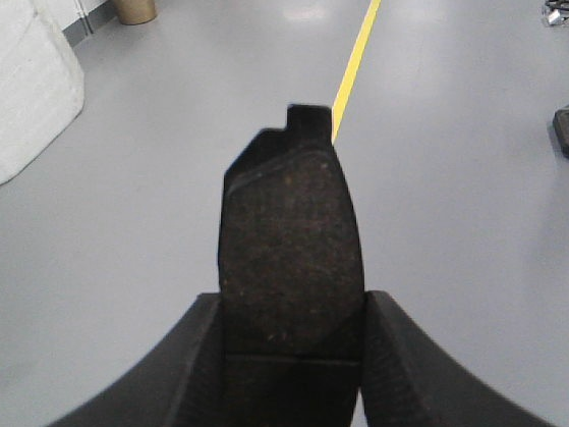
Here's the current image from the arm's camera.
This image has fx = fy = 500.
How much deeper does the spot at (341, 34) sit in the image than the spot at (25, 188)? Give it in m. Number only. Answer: 0.9
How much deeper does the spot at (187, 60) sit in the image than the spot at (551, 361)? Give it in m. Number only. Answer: 1.6
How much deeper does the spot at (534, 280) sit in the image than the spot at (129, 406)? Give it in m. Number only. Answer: 1.3
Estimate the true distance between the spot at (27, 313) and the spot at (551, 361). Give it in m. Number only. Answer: 1.4
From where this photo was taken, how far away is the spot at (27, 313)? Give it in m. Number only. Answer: 1.5
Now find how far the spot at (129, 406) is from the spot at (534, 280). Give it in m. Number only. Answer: 1.5
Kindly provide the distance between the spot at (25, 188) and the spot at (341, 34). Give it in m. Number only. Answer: 1.8
